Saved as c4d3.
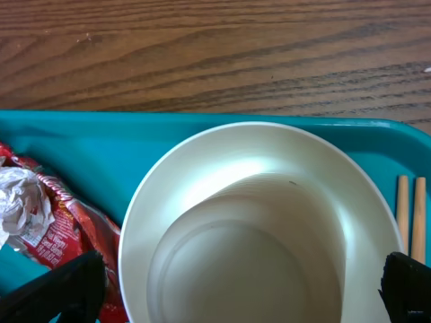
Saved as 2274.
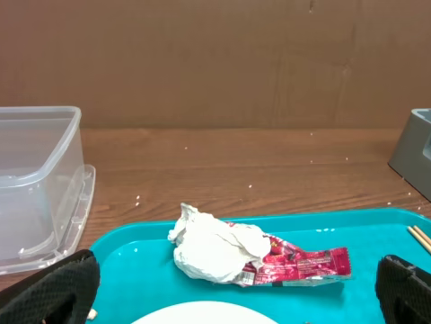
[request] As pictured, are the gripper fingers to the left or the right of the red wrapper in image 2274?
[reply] left
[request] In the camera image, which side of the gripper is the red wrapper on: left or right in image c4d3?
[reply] left
